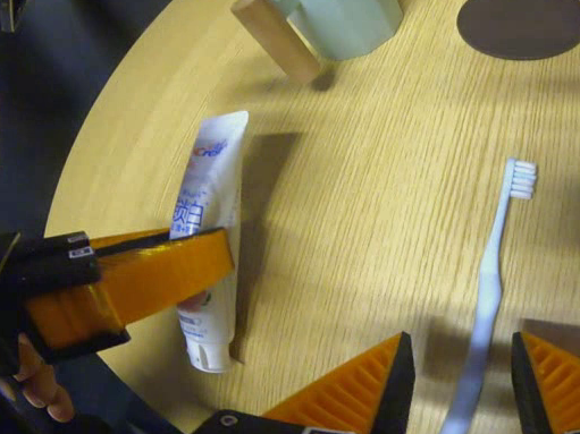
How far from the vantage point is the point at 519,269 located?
13.2 cm

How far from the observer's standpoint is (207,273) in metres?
0.18

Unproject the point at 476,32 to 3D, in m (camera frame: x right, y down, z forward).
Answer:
(0.102, -0.129, 0.174)

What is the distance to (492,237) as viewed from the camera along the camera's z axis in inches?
5.45

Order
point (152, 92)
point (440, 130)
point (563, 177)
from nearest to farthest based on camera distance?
point (563, 177) < point (440, 130) < point (152, 92)

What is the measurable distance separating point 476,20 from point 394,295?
7.62 inches

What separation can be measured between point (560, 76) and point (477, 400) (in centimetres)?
19.2

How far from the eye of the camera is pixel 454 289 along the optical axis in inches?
5.83

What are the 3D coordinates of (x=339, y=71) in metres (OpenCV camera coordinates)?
(0.027, -0.109, 0.228)

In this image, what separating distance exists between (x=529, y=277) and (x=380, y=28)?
191mm

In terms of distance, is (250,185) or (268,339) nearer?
(268,339)

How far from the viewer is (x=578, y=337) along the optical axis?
0.11m

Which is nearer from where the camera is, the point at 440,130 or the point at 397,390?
the point at 397,390

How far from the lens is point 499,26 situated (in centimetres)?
16.5

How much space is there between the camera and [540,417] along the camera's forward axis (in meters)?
0.07

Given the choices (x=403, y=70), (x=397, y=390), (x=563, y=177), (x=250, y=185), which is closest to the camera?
(x=397, y=390)

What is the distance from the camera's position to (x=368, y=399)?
101 mm

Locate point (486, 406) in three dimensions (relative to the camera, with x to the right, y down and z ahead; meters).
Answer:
(0.075, 0.100, 0.127)

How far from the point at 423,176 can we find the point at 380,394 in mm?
119

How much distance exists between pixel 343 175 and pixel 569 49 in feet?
0.51

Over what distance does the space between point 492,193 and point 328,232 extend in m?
0.09

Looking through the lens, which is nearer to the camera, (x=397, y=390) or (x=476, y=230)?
(x=397, y=390)

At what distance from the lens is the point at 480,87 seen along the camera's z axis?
0.17m
